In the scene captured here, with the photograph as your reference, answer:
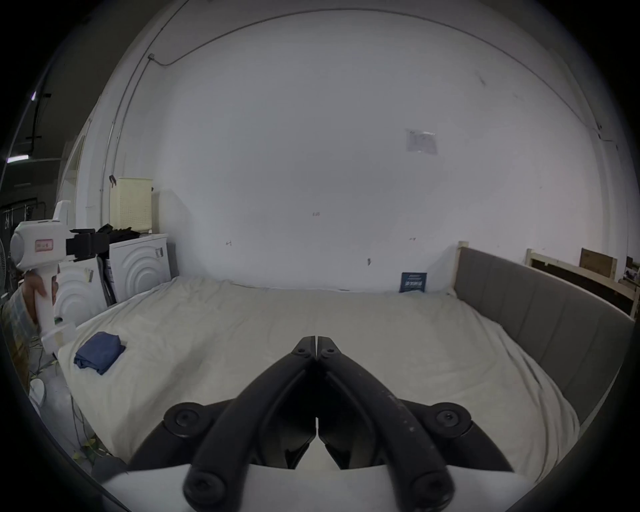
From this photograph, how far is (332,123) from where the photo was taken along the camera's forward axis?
3.335 feet

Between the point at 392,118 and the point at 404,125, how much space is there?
0.287 feet

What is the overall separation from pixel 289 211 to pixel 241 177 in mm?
431

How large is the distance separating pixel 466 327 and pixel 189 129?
7.587 feet

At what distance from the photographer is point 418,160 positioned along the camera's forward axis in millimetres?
988

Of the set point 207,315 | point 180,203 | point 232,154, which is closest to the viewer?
point 207,315

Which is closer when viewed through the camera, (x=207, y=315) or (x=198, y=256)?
(x=207, y=315)

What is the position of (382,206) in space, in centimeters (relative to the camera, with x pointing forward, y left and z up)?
(108.2, -37.9, 30.2)

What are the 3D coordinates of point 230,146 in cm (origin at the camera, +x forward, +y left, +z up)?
(113.2, 65.5, 80.2)

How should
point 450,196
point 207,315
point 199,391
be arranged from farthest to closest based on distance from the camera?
point 450,196 → point 207,315 → point 199,391

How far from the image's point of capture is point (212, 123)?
1.107 m

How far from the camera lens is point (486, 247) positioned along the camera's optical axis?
3.300 ft

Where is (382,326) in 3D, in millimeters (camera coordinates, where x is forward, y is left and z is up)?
(717, -254, -286)

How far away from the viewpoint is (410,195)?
3.418ft

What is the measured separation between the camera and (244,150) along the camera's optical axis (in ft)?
3.689

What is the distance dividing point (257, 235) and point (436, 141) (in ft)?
4.480

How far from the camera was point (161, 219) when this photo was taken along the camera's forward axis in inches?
52.89

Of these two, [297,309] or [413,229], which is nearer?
[297,309]

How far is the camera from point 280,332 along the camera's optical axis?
0.672m

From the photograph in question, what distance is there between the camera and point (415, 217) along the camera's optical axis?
1064 mm

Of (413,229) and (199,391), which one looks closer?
(199,391)

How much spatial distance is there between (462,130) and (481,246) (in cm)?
83.4

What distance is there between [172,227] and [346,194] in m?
1.500
